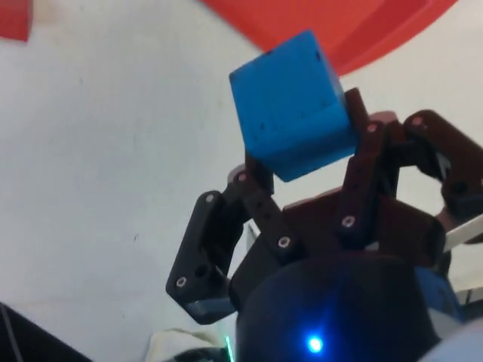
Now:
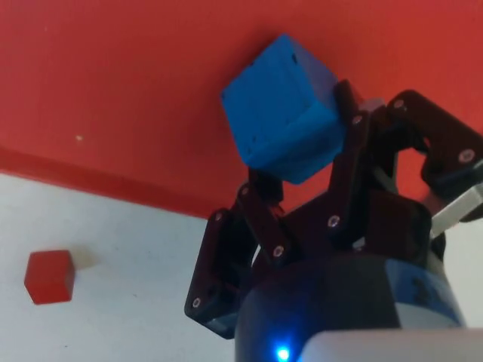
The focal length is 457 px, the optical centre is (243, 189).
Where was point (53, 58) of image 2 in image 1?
out of view
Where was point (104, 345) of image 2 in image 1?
[34, 156]
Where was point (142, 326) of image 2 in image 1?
[79, 139]
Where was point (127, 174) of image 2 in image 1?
out of view
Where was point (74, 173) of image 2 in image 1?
out of view
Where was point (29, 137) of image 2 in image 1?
out of view
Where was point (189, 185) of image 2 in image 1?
out of view
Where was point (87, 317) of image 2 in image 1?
[27, 110]
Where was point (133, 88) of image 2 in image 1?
out of view
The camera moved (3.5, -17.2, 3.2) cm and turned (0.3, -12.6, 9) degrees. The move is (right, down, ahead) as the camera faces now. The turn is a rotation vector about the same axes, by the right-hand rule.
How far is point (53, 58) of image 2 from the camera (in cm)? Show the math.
In image 1: out of view, so can't triangulate
Depth ~ 25.3 cm
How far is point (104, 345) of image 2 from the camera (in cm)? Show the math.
In image 1: (34, 156)
Lens distortion: small
Corrected for the turn = (34, 156) rotated by (-0.3, 12.6, -9) degrees = (144, 184)
Parallax in y = 184 - 345 = -161 px
Pixels from centre = 184 - 189 = -5 px
Depth = (focal length * move down - pixels from centre * move ahead) / parallax = (457 * (-17.2) - (-5) * 3.2) / (-161) = (-7860.4 - (-16)) / (-161) = -7844.4 / (-161) = 48.7 cm
